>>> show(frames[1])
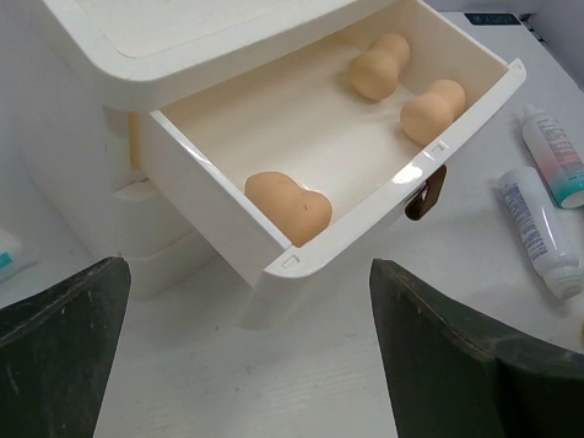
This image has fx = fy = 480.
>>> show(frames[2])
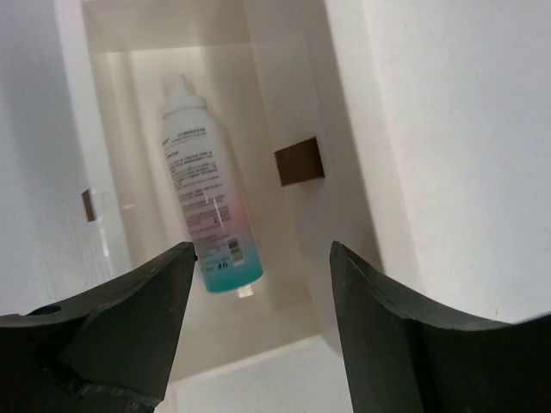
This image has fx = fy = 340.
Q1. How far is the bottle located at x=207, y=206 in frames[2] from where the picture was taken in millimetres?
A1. ~238 mm

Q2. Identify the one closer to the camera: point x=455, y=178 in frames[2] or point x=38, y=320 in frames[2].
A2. point x=38, y=320 in frames[2]

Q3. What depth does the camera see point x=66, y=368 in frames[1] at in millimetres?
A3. ~103 mm

